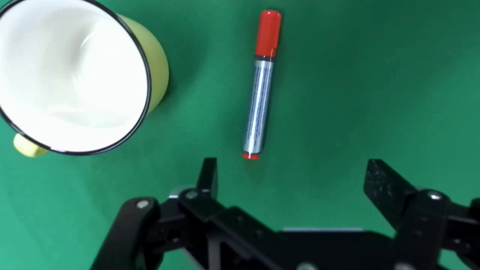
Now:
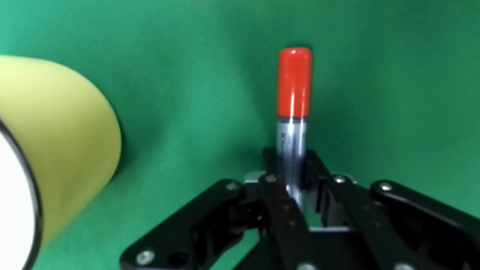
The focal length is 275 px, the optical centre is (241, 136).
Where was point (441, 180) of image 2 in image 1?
[382, 112]
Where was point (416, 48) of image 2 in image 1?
[366, 17]
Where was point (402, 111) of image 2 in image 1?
[357, 61]
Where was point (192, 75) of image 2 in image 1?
[217, 31]
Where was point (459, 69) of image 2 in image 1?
[395, 33]
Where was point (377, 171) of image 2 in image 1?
[339, 103]
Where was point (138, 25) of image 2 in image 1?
out of view
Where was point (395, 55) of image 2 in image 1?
[353, 22]
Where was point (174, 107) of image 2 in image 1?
[204, 53]
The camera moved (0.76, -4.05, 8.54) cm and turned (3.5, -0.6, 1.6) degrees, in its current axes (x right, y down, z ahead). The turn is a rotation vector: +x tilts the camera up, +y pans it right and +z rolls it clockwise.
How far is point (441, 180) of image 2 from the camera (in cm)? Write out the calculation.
In image 1: (382, 112)
Lens distortion: small
Without the rotation = (382, 112) rotated by (-3.5, 0.6, -1.6) degrees = (385, 125)
Parallax in x = 385 − 441 = -56 px
Pixels from centre = 385 − 241 = 144 px
Depth = (focal length × move right − pixels from centre × move ahead) / parallax = (275 × 0.76 − 144 × 8.54) / (-56) = (209 − 1229.76) / (-56) = -1020.76 / (-56) = 18.2 cm
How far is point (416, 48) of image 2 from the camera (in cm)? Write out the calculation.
In image 1: (366, 17)
Lens distortion: small
Without the rotation = (366, 17) rotated by (-3.5, 0.6, -1.6) degrees = (363, 33)
Parallax in x = 363 − 416 = -53 px
Pixels from centre = 363 − 241 = 122 px
Depth = (focal length × move right − pixels from centre × move ahead) / parallax = (275 × 0.76 − 122 × 8.54) / (-53) = (209 − 1041.88) / (-53) = -832.88 / (-53) = 15.7 cm
